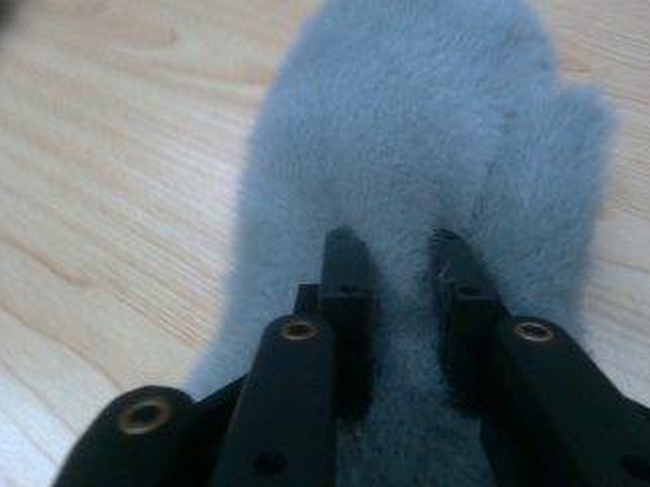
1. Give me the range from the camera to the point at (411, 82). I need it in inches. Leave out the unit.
5.1
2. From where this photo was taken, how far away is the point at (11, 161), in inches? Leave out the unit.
6.1
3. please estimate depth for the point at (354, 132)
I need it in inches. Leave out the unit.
4.8
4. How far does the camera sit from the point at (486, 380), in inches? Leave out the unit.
2.8
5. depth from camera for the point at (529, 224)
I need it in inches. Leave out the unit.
4.1
